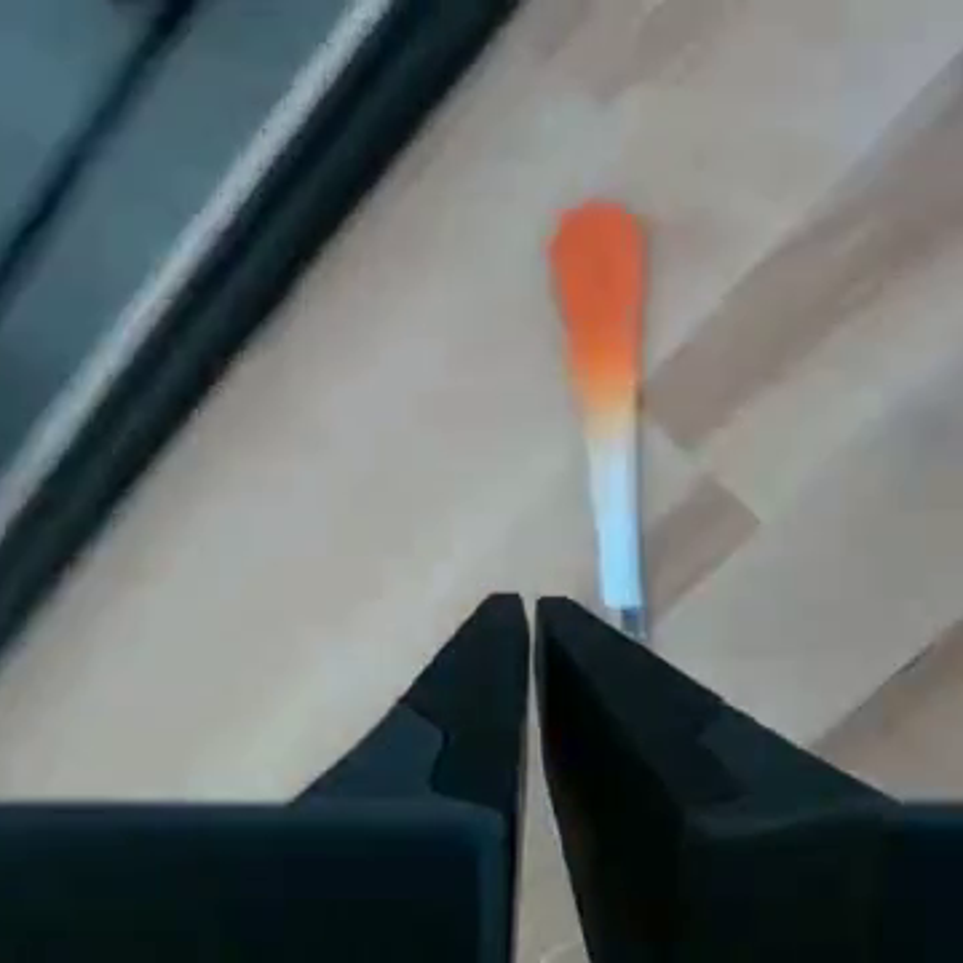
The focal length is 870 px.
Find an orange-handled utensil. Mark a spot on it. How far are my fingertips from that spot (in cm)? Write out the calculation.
Where the fingertips would meet: pixel (542, 643), depth ≈ 11.0 cm
Orange-handled utensil: pixel (603, 375), depth ≈ 22.3 cm
Ahead = object depth - fingertip depth = 22.3 - 11.0 = 11.3 cm
Right of the fingertips ≈ 2.6 cm
Down from the fingertips ≈ -4.9 cm
Distance = √(ahead² + right² + down²) = √(11.3² + 2.6² + (-4.9)²) = 12.6 cm
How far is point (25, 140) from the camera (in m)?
1.123
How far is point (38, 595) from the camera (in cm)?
30.3
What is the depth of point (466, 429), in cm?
23.8
